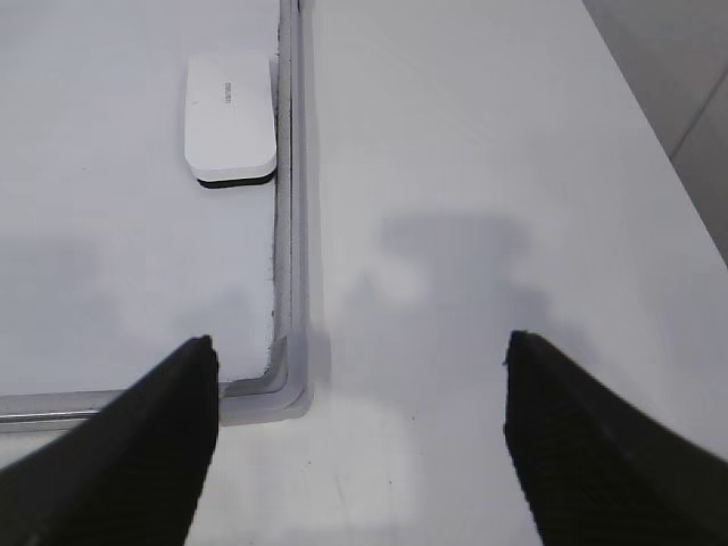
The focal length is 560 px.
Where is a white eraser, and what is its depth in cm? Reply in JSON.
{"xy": [229, 105], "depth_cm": 41.8}
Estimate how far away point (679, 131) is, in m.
0.623
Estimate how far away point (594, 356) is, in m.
0.340
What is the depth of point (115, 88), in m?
0.470
